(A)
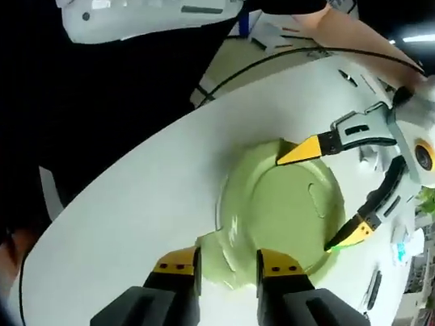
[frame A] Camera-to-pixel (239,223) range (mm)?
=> 134 mm
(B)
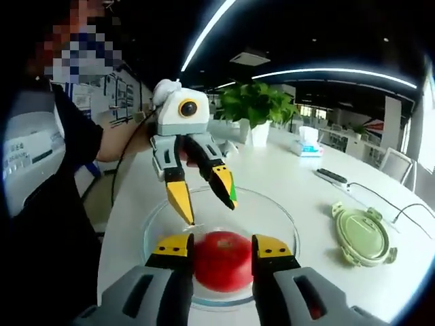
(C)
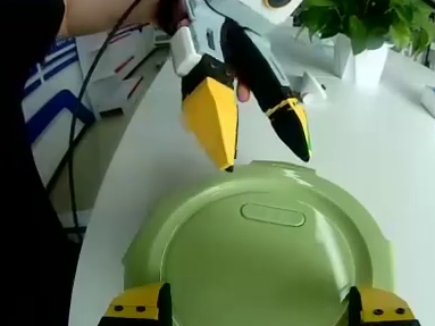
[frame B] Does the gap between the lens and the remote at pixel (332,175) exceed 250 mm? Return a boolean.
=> true
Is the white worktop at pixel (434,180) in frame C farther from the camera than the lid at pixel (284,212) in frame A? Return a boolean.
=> true
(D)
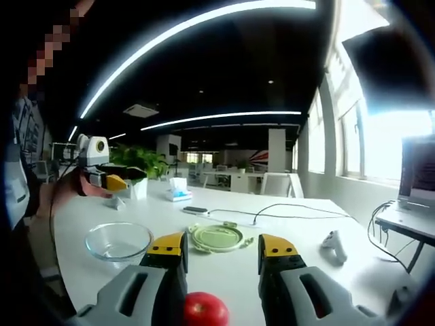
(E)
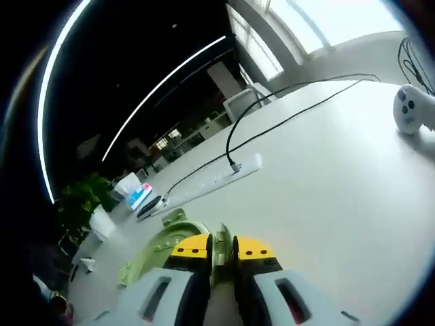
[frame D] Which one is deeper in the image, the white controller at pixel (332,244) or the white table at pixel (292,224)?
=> the white table
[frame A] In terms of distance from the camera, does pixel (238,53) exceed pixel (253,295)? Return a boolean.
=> true
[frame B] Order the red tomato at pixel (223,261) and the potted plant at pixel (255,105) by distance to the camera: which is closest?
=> the red tomato
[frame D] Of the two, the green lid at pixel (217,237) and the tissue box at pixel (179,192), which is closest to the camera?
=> the green lid
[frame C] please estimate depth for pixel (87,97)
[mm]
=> 2131 mm
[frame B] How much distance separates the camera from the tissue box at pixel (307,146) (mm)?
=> 555 mm
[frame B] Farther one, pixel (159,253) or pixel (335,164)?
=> pixel (335,164)
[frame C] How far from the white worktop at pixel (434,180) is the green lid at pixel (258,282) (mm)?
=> 314 mm
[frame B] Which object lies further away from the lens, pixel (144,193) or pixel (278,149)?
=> pixel (278,149)
